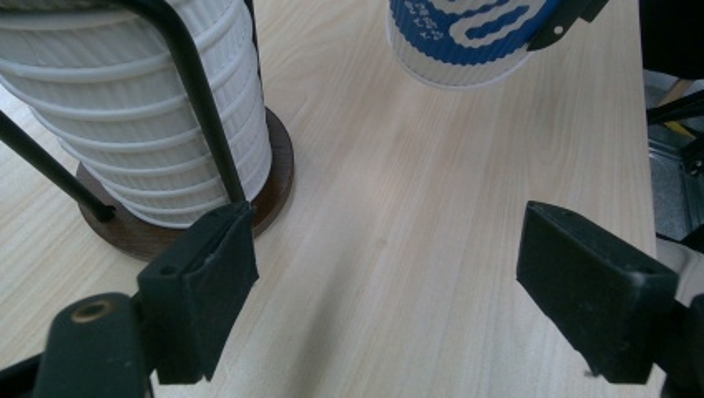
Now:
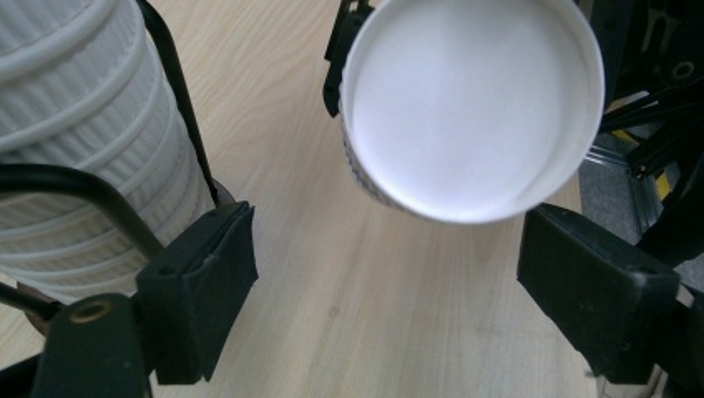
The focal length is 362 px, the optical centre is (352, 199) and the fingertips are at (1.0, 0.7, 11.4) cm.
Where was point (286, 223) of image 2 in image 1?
[334, 154]
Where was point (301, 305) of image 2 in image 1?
[347, 235]
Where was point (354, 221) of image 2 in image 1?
[406, 154]
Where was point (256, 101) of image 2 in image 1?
[306, 39]
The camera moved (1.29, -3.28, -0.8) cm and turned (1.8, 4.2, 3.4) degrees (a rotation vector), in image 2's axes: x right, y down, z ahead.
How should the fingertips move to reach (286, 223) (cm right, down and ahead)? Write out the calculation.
Same point in image 1: (334, 154)
Lens distortion: small
With the camera's turn undone = (334, 154) rotated by (-1.8, -4.2, -3.4) degrees = (305, 167)
Disparity in y = 167 − 223 = -56 px
Pixels from centre = 167 − 199 = -32 px
Depth = (focal length × move down − pixels from centre × move ahead) / disparity = (362 × (-3.28) − (-32) × (-0.8)) / (-56) = (-1187.36 − 25.6) / (-56) = -1212.96 / (-56) = 21.7 cm
Right of the camera = (x − centre x) × depth / focal length = (286 − 352) × 21.7 / 362 = -4.0 cm
Down from the camera = (y − centre y) × depth / focal length = (223 − 199) × 21.7 / 362 = 1.4 cm
Offset = (right, down, depth) − fingertips = (-4.0, 1.4, 21.7) − (1.0, 0.7, 11.4) = (-5.0, 0.7, 10.3) cm
Would the fingertips close on that exact spot? no
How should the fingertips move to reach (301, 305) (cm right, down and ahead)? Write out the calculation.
Same point in image 1: (347, 235)
Lens distortion: small
With the camera's turn undone = (347, 235) rotated by (-1.8, -4.2, -3.4) degrees = (323, 248)
Disparity in y = 248 − 305 = -57 px
Pixels from centre = 248 − 199 = 49 px
Depth = (focal length × move down − pixels from centre × move ahead) / disparity = (362 × (-3.28) − 49 × (-0.8)) / (-57) = (-1187.36 − (-39.2)) / (-57) = -1148.16 / (-57) = 20.1 cm
Right of the camera = (x − centre x) × depth / focal length = (301 − 352) × 20.1 / 362 = -2.8 cm
Down from the camera = (y − centre y) × depth / focal length = (305 − 199) × 20.1 / 362 = 5.9 cm
Offset = (right, down, depth) − fingertips = (-2.8, 5.9, 20.1) − (1.0, 0.7, 11.4) = (-3.8, 5.2, 8.7) cm
Would the fingertips close on that exact spot? no
